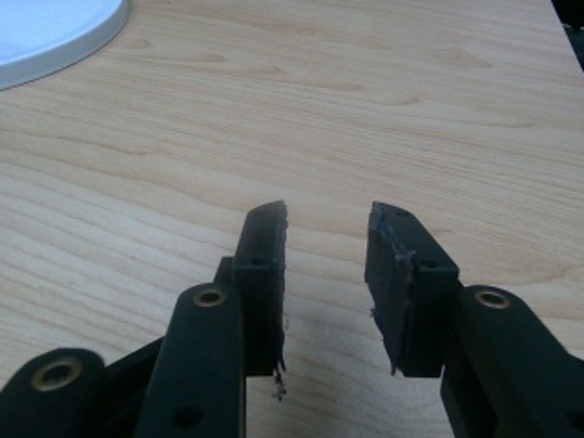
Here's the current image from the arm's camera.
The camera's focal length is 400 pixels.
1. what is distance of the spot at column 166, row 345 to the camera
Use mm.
about 60 mm
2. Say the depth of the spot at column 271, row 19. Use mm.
about 285 mm
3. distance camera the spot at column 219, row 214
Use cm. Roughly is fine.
about 16 cm
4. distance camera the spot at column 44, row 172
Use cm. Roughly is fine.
about 17 cm
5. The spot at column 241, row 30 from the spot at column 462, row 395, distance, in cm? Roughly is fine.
about 27 cm
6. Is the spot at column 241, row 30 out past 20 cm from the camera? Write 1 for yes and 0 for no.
1
